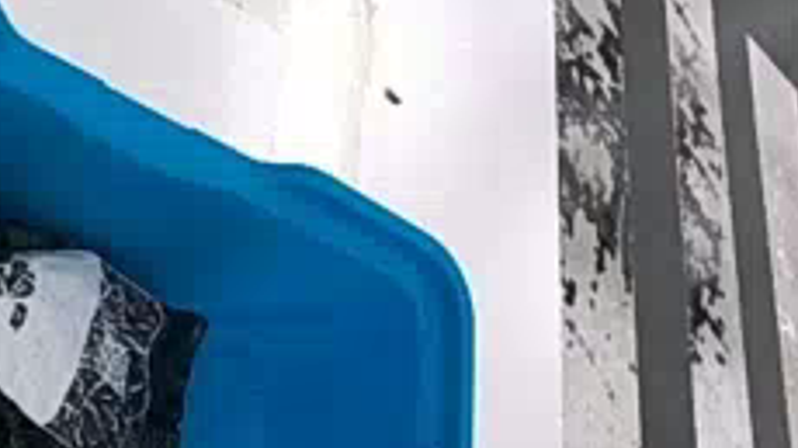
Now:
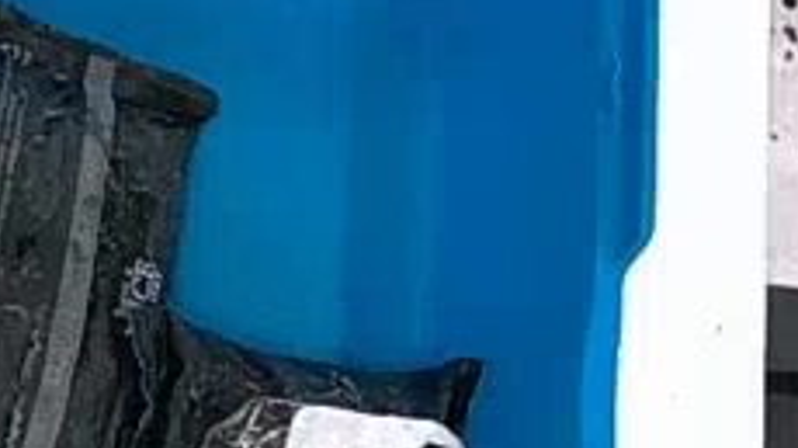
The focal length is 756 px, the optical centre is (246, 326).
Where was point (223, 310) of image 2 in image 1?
out of view
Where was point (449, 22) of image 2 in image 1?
[278, 371]
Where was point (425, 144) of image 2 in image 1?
out of view
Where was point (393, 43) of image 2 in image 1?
[222, 382]
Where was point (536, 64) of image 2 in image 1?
[358, 434]
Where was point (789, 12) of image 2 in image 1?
[569, 308]
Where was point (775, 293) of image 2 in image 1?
out of view
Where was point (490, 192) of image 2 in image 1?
out of view
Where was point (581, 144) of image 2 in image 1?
out of view
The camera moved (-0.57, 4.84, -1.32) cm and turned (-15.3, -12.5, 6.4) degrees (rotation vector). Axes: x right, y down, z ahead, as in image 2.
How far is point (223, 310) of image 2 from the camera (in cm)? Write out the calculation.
Match in image 1: out of view, so can't triangulate
Depth by eye ~ 24.4 cm
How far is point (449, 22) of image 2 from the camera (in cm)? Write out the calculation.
Match in image 1: (278, 371)
Lens distortion: small
Corrected for the turn = (278, 371) rotated by (15.3, 12.5, -6.4) degrees = (444, 151)
Disparity in y = 151 - 22 = 129 px
Pixels from centre = 151 - 326 = -175 px
Depth = (focal length * move down - pixels from centre * move ahead) / disparity = (756 * 4.84 - (-175) * (-1.32)) / 129 = (3659.04 - 231) / 129 = 3428.04 / 129 = 26.6 cm
